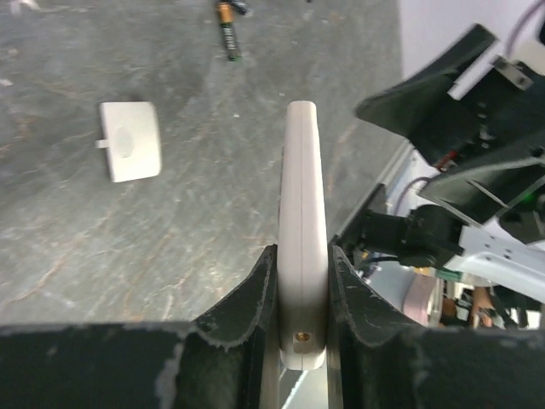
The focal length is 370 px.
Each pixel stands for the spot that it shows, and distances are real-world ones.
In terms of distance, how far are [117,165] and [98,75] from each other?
0.054m

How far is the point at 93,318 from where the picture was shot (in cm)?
24.4

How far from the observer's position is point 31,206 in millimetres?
208

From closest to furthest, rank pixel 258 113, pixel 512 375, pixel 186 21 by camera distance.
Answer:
pixel 512 375
pixel 186 21
pixel 258 113

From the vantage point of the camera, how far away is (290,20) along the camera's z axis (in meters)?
0.370

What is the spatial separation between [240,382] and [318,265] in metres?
0.063

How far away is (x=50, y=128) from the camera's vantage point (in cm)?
21.0

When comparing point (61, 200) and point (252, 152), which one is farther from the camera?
point (252, 152)

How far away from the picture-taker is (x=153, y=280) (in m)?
0.277

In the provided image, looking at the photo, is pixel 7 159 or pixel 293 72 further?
pixel 293 72

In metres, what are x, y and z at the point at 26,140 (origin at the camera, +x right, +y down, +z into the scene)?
(-0.126, -0.033, 0.202)

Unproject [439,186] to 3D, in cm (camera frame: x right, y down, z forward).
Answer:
(10.2, -1.1, 21.5)

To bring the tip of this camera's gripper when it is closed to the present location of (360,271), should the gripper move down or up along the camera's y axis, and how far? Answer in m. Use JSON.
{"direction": "down", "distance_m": 0.097}

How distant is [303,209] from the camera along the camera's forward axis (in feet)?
0.435

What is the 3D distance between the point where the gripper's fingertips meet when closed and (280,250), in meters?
0.030

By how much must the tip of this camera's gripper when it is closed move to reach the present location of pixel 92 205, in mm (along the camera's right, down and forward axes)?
(-121, -18, 85)

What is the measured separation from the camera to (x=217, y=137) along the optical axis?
1.016ft

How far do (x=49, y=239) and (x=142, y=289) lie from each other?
0.244ft

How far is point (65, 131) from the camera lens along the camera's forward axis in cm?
21.7

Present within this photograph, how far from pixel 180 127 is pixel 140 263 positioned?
10.2cm

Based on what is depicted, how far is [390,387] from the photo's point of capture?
3.8cm

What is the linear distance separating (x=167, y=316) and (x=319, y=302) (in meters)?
0.215

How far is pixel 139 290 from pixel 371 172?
0.438m

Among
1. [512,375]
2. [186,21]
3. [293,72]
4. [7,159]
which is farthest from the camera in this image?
[293,72]

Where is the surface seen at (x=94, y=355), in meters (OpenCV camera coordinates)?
(-0.016, 0.013, 0.034)

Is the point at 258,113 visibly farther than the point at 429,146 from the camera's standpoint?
Yes

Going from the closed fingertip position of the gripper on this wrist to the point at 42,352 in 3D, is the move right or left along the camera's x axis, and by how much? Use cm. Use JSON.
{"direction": "left", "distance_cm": 3.4}
